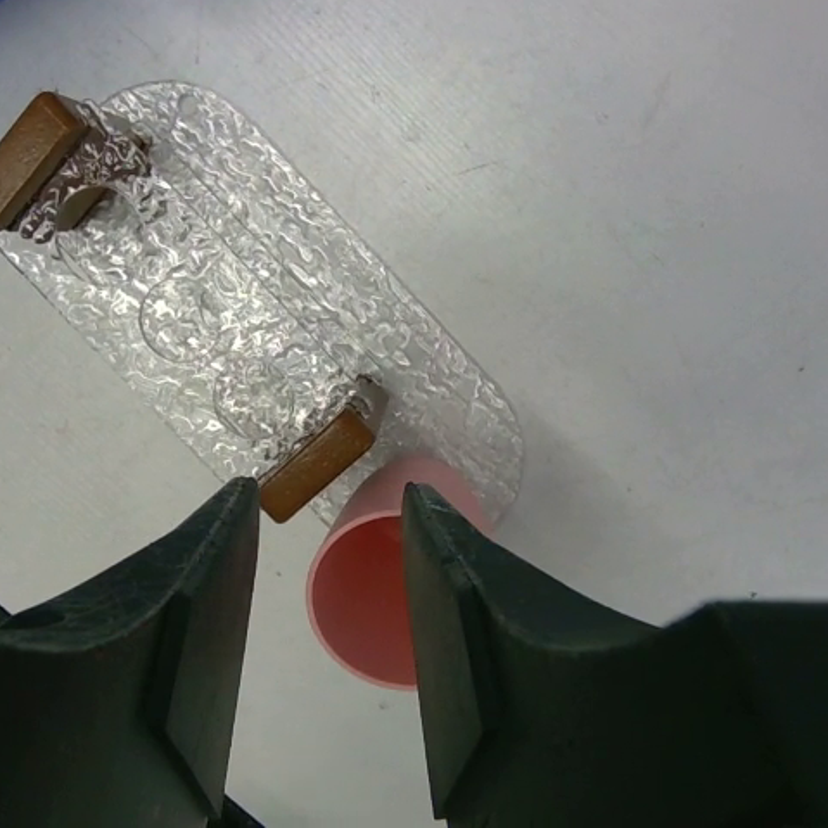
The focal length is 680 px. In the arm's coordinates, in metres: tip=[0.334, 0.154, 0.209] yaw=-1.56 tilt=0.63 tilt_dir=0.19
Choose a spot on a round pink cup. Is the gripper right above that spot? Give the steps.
Round pink cup: pixel (356, 604)
Going straight down, the gripper lands at: (384, 349)
Gap right in the picture: about -0.004 m
Gap up in the picture: about -0.099 m
Picture right, in the arm's axes = (cos(yaw), sin(yaw)) = (cos(-1.56), sin(-1.56)) = (0.011, -1.000)
Picture up, in the arm's axes = (-sin(yaw), cos(yaw)) = (1.000, 0.011)
Move = gap right * picture right + gap up * picture up = -0.004 * (0.011, -1.000) + (-0.099) * (1.000, 0.011) = (-0.099, 0.003) m
New position = tip + move = (0.334, 0.154) + (-0.099, 0.003) = (0.235, 0.157) m
Length of the move = sqrt((-0.099)^2 + 0.003^2) = 0.099 m
Lined up (within 0.02 m)? 0.099 >= 0.02, so no
